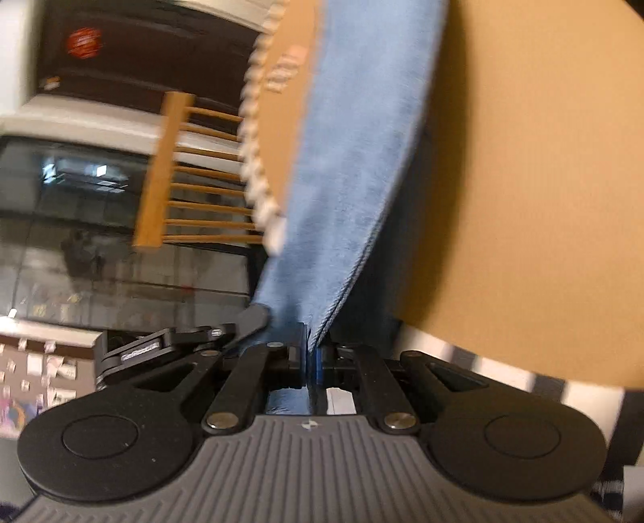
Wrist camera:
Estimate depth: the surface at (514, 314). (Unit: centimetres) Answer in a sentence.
The surface at (514, 314) appears at a camera distance of 10.7 centimeters.
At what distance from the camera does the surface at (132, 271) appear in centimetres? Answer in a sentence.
Measured from the camera, the surface at (132, 271) is 189.8 centimeters away.
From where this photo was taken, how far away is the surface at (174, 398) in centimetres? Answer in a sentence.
The surface at (174, 398) is at a depth of 6.1 centimeters.
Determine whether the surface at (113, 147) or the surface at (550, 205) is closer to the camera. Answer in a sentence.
Of the surface at (113, 147) and the surface at (550, 205), the one in front from the camera's view is the surface at (550, 205).
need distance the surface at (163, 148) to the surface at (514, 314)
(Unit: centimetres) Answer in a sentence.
The surface at (514, 314) lies at a distance from the surface at (163, 148) of about 82.0 centimeters.
